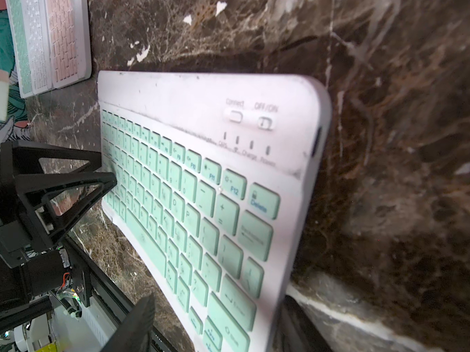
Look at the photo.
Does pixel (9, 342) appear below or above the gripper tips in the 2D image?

below

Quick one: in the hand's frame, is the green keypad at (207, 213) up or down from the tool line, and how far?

up: 1.6 centimeters

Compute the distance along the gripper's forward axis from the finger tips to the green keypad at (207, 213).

about 3.8 centimeters

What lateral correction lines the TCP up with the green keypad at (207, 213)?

left: 0.3 centimeters

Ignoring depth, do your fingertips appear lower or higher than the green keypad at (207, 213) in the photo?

lower

